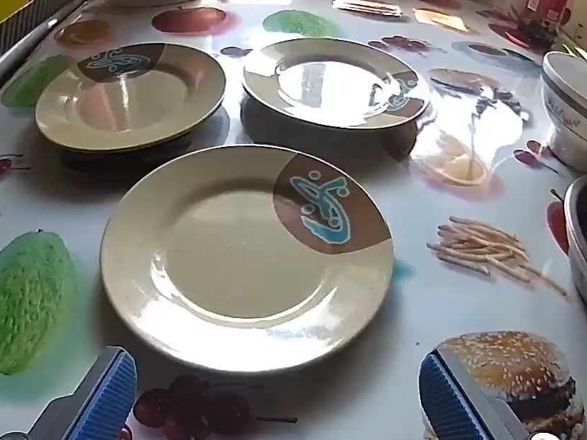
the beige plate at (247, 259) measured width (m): 0.15
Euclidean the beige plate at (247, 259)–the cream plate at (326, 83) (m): 0.18
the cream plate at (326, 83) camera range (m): 0.34
